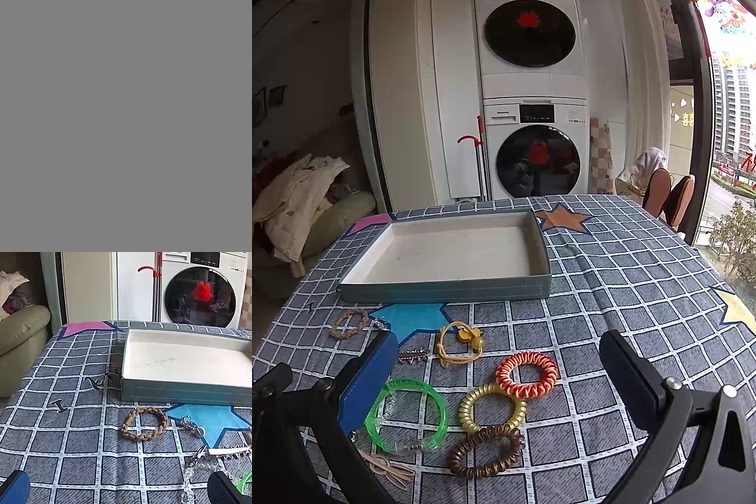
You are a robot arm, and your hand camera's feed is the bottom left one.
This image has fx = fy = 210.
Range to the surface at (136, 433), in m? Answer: about 0.236 m
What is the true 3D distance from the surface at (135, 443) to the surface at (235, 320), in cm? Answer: about 144.4 cm
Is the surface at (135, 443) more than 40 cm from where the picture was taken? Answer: no
